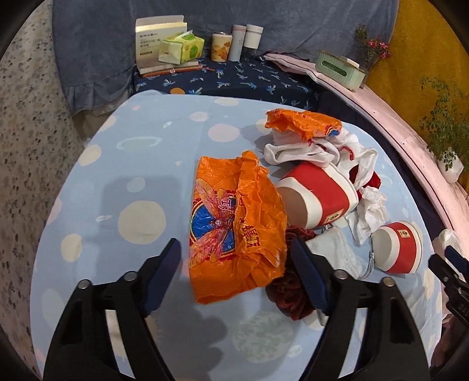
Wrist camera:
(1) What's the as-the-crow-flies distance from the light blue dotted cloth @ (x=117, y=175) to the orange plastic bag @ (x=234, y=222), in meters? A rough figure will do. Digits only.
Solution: 0.16
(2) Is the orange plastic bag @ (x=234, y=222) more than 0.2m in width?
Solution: No
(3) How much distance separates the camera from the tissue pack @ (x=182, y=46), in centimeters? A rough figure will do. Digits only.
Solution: 40
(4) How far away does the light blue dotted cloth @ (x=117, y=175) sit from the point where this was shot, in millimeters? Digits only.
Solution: 192
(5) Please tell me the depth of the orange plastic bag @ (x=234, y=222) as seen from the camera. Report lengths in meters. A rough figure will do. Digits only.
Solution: 0.15
